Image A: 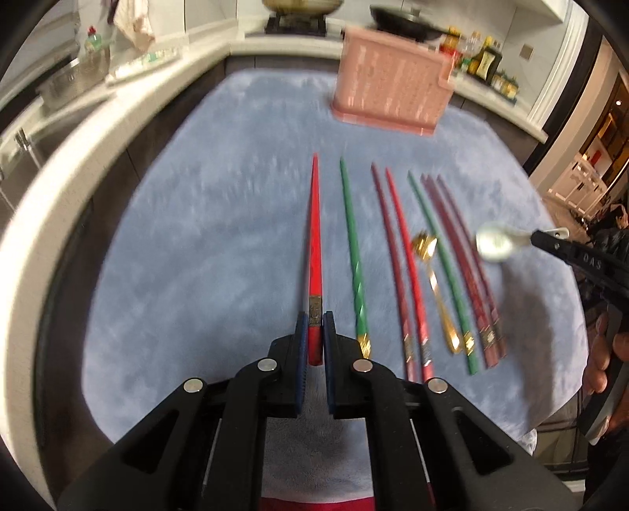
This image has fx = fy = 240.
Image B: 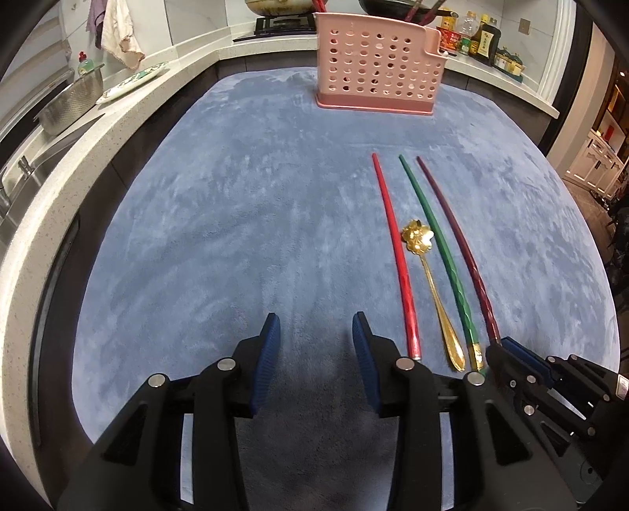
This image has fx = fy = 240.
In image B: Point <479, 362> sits 13 centimetres from the camera.
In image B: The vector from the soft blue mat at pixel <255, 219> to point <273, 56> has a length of 64 centimetres.
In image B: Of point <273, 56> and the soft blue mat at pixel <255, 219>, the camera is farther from point <273, 56>.
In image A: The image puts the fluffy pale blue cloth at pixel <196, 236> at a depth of 20 centimetres.
